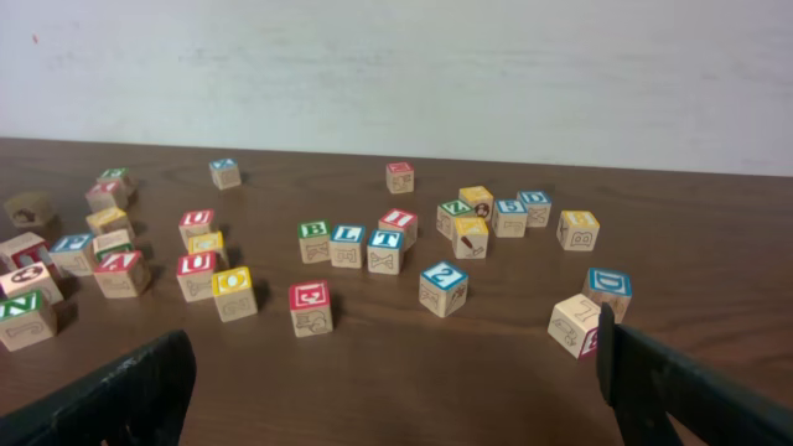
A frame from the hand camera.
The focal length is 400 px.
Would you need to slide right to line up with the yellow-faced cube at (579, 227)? yes
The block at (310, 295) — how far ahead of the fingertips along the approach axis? 18.9 cm
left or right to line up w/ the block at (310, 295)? left
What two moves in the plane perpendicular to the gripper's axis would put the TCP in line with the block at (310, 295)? left: 6.5 cm; down: 11.2 cm
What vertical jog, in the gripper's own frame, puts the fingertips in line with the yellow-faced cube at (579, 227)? down: 10.1 cm
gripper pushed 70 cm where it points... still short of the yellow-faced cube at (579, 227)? no
